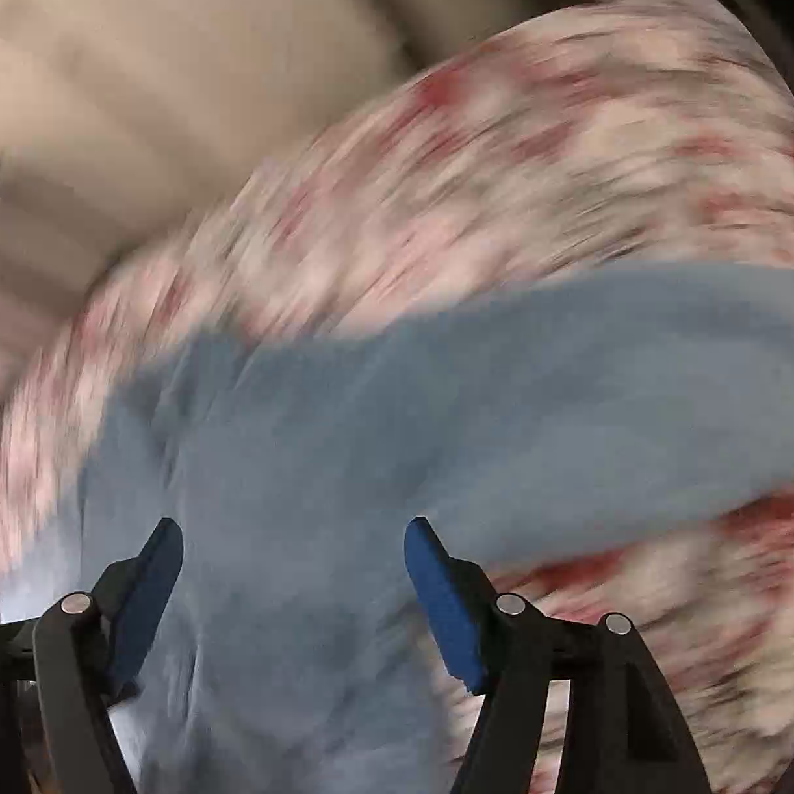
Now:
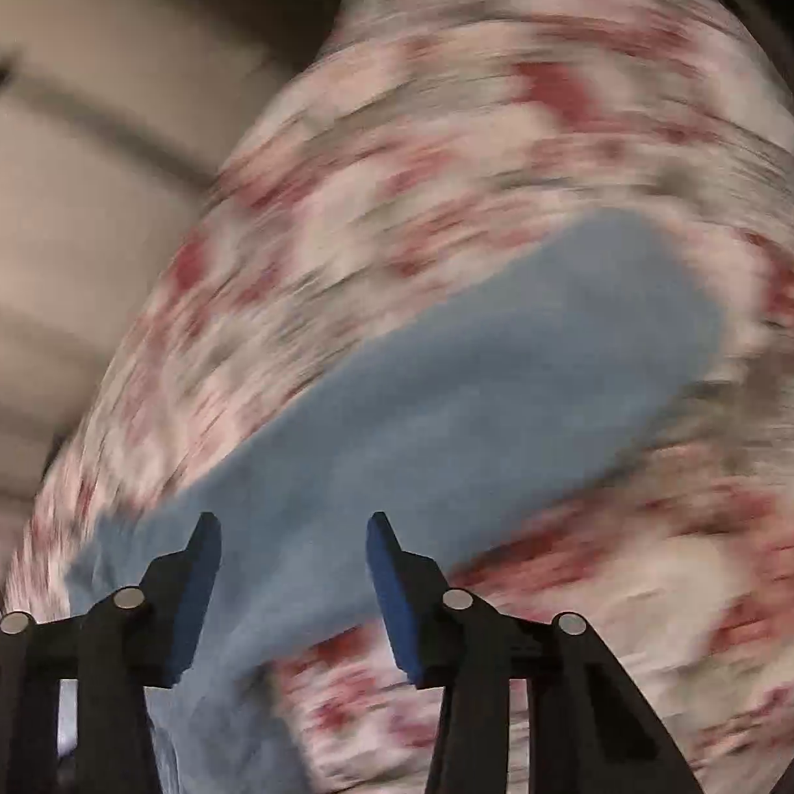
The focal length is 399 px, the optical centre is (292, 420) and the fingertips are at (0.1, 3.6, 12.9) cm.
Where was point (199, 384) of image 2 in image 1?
[419, 214]
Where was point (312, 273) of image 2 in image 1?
[599, 168]
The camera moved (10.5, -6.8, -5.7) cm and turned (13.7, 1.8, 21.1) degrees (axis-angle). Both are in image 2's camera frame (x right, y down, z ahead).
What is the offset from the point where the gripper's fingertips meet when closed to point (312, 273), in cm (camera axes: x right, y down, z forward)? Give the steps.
Match in image 1: (599, 168)
Lens distortion: too large to triangulate
Estimated depth: about 23.4 cm
Right of the camera: about 1.2 cm
Down from the camera: about -9.0 cm
Offset = (right, down, depth) - fingertips = (1.2, -9.0, 23.4) - (0.1, 3.6, 12.9) = (1.1, -12.6, 10.5) cm
Between the fingers? no
